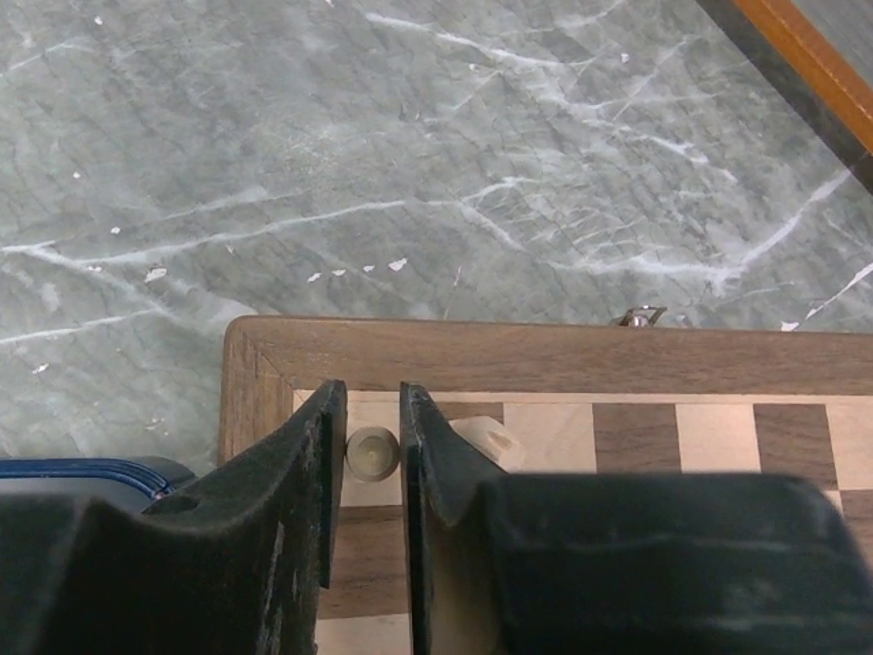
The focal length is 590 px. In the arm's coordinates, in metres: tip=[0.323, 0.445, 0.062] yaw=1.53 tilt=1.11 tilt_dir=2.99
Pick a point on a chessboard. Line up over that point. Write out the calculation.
Chessboard: pixel (832, 408)
Spot straight below the gripper: (357, 409)
Error right in the picture ≈ 0.172 m
Error up in the picture ≈ 0.002 m
Picture right, in the arm's axes = (cos(yaw), sin(yaw)) = (cos(1.53), sin(1.53)) = (0.041, 0.999)
Picture up, in the arm's axes = (-sin(yaw), cos(yaw)) = (-0.999, 0.041)
Move = error right · picture right + error up · picture up = 0.172 · (0.041, 0.999) + 0.002 · (-0.999, 0.041) = (0.005, 0.172) m
New position = tip + move = (0.323, 0.445) + (0.005, 0.172) = (0.328, 0.617) m
Distance to move = √(0.005² + 0.172²) = 0.172 m
Lined up before moving (within 0.02 m)? 0.172 ≥ 0.02, so no
